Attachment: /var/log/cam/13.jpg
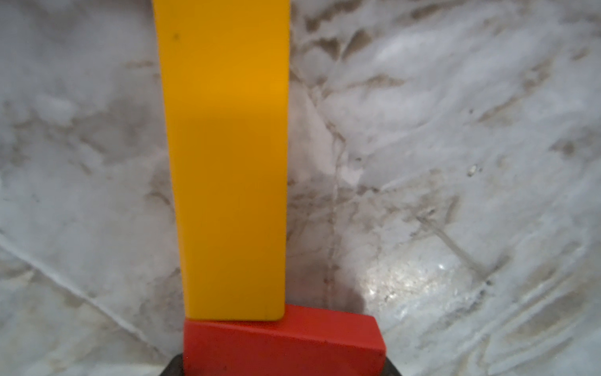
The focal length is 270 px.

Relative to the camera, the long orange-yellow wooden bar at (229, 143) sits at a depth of 66 mm.
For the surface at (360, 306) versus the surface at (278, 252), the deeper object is the surface at (360, 306).
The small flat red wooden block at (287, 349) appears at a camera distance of 76 mm.
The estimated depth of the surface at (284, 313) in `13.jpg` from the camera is 83 mm.
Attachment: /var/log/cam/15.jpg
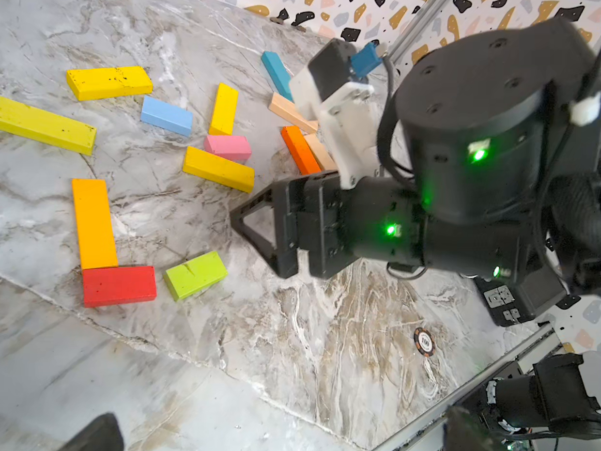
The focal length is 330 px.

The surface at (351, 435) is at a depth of 358 mm.
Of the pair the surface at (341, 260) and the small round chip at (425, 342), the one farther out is the small round chip at (425, 342).
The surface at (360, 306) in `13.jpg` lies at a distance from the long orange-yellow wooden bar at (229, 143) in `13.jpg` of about 70 mm.
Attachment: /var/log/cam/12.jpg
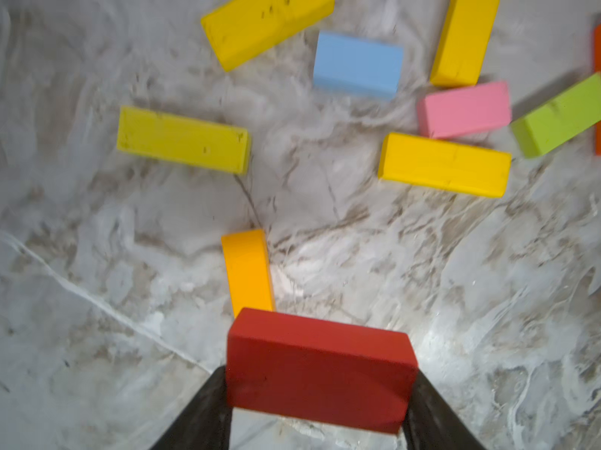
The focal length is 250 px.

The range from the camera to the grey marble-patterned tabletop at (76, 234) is 210 mm.
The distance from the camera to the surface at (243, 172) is 191 mm.
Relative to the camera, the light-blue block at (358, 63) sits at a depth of 183 mm.
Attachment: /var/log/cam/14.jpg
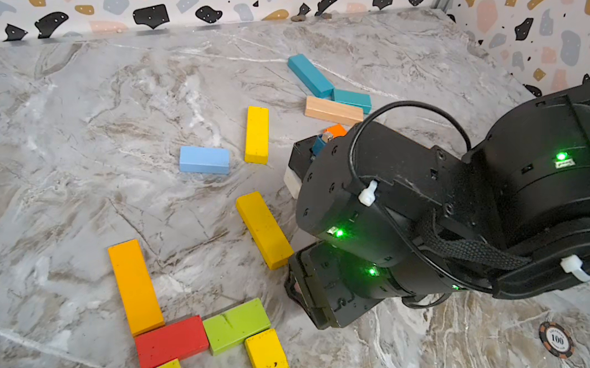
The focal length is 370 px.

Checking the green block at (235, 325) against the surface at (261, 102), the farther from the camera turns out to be the surface at (261, 102).
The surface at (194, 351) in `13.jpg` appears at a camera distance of 76 mm.
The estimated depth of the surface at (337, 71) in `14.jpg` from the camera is 655 mm.
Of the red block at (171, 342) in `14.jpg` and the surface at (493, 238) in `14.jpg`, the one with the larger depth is the red block at (171, 342) in `14.jpg`.
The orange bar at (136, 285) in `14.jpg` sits 348 mm from the camera.
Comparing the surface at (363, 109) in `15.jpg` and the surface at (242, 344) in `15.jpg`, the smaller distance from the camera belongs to the surface at (363, 109) in `15.jpg`.
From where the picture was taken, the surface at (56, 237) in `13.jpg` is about 83 mm away.
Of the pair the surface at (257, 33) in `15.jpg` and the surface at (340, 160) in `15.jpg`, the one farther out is the surface at (257, 33) in `15.jpg`.
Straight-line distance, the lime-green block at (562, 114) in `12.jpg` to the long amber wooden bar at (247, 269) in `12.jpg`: 259 mm.
